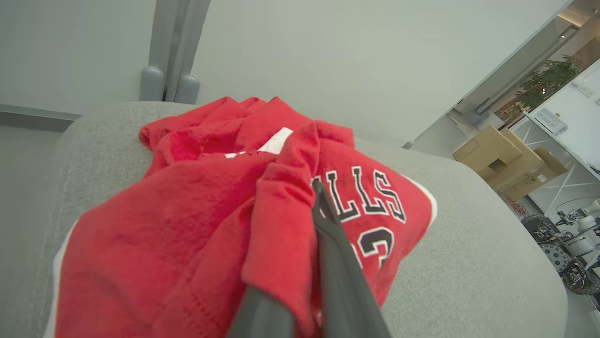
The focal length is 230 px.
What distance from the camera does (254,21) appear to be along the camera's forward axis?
0.458 meters

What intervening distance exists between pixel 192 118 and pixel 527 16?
1011 millimetres

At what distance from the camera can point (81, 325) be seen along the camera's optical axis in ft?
0.312

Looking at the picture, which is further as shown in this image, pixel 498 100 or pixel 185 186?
pixel 498 100

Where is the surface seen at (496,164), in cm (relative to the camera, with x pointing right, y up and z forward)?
(171.9, 3.0, 195.6)

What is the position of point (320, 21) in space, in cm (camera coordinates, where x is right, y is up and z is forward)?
(4.7, 32.2, 49.9)

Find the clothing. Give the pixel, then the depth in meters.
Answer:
[187, 211], 0.115 meters

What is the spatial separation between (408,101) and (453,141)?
2246 millimetres

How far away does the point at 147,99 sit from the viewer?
0.495 m

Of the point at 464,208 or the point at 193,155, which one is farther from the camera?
the point at 464,208

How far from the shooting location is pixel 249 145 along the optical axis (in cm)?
18.0

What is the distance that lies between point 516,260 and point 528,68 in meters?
4.504

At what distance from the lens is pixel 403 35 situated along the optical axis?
591 mm

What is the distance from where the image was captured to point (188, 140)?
7.01 inches

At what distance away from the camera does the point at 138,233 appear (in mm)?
109

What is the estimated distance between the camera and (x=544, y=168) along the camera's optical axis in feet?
6.542

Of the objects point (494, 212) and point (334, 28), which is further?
point (494, 212)

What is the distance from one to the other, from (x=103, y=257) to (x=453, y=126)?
3806 millimetres
